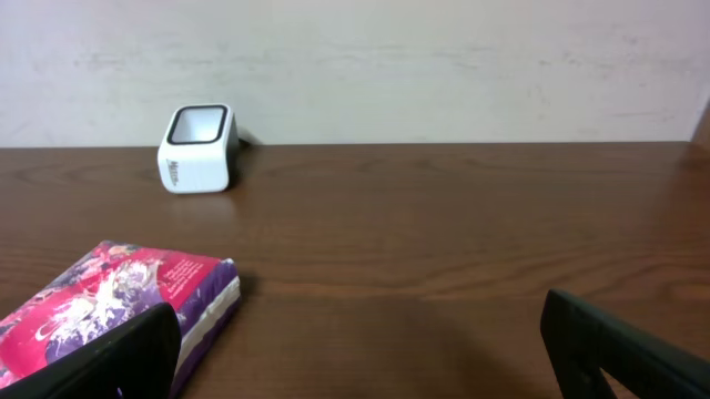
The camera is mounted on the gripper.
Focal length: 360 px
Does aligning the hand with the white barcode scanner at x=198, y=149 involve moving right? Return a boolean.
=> false
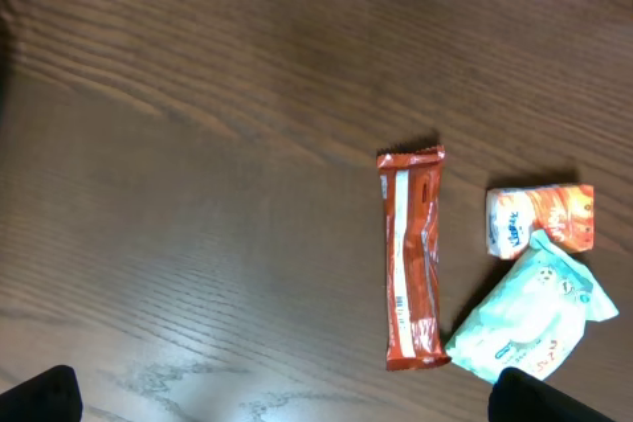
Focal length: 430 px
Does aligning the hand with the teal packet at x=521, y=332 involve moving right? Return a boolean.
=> true
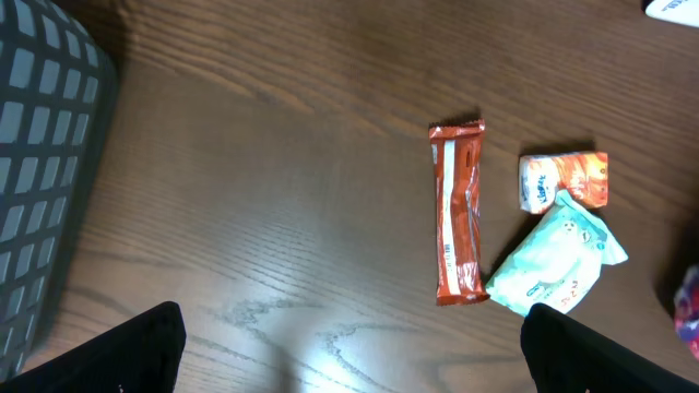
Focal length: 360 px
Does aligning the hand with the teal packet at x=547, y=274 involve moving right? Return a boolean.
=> true
